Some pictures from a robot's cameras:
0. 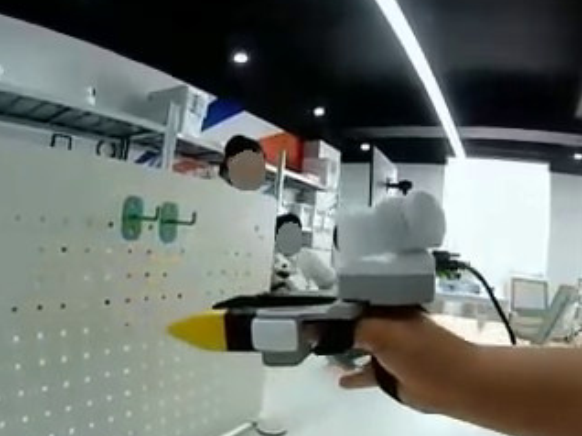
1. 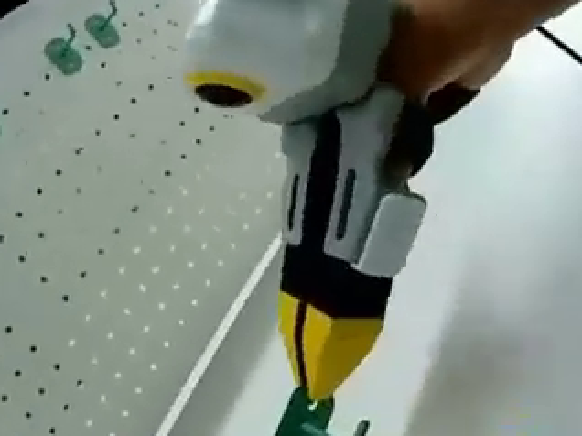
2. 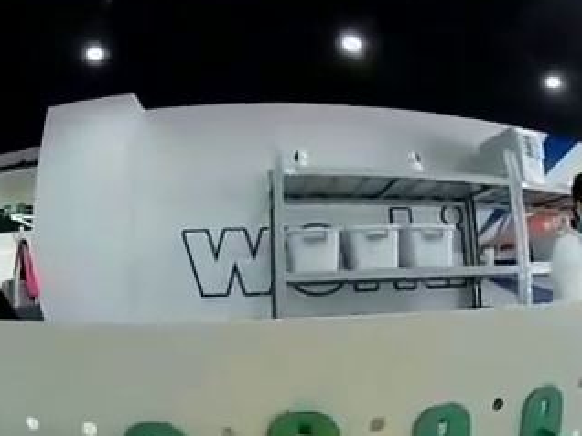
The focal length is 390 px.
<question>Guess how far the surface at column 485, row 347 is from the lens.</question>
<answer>0.13 metres</answer>
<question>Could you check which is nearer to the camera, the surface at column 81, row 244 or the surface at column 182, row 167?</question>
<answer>The surface at column 81, row 244</answer>
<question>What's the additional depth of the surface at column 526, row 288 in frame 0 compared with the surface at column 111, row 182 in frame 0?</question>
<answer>2.98 metres</answer>
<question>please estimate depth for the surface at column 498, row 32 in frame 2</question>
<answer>2.24 metres</answer>
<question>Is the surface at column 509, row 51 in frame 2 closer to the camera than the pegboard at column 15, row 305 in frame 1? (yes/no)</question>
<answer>No</answer>
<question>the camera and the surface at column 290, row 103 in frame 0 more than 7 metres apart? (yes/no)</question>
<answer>No</answer>
